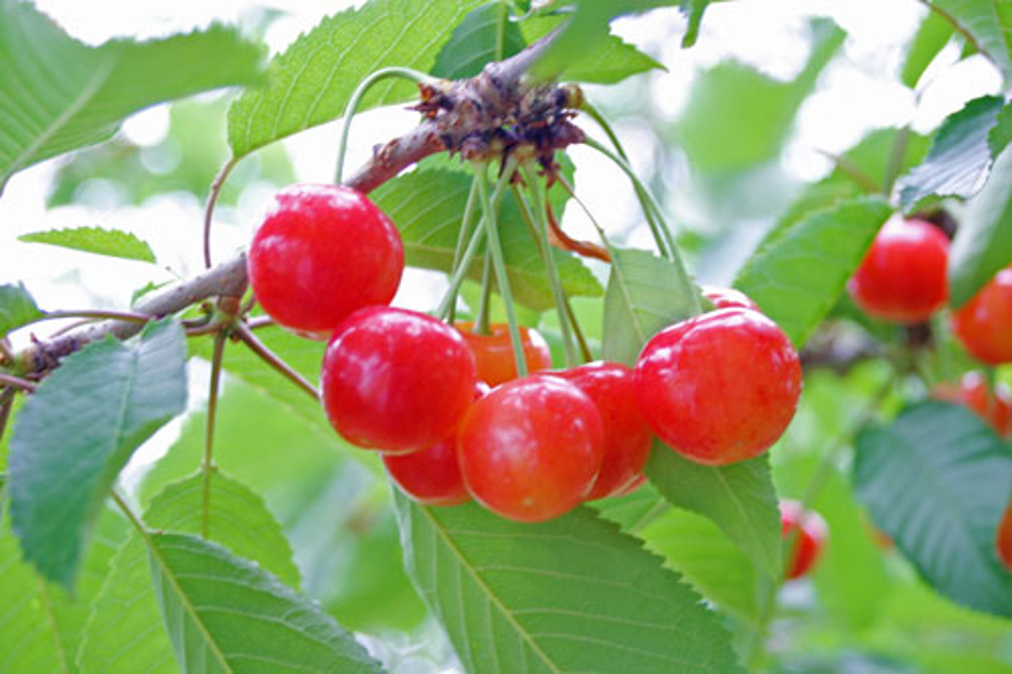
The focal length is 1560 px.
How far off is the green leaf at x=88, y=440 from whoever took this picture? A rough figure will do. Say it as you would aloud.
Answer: nineteen centimetres
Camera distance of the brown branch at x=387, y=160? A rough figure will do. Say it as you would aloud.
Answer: twenty-four centimetres
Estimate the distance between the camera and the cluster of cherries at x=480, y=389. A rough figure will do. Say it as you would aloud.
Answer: twenty-three centimetres
